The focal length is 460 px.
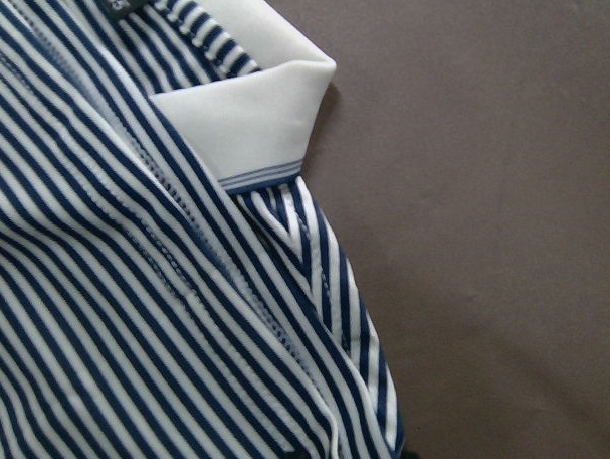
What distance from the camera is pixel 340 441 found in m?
0.145

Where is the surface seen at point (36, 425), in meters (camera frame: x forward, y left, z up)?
(0.150, 0.087, -0.063)

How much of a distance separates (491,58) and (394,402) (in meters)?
0.122

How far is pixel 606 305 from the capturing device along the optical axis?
15.1cm

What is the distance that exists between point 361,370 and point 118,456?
81mm

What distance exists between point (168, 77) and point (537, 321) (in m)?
0.151

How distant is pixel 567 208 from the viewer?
155mm

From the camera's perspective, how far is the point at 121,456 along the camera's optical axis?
14.7cm

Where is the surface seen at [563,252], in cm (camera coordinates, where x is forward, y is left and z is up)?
(15.4, -8.6, -0.8)

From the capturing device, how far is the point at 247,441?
0.146 meters

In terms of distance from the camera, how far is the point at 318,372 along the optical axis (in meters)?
0.149

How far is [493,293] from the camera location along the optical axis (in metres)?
0.154

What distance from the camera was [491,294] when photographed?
154 mm

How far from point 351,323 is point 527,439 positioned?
0.067 metres

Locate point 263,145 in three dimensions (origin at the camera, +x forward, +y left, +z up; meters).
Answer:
(0.155, 0.014, 0.028)

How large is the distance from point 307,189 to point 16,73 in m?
0.111

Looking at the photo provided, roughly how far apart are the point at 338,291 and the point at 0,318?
113 millimetres

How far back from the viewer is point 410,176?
0.160 metres
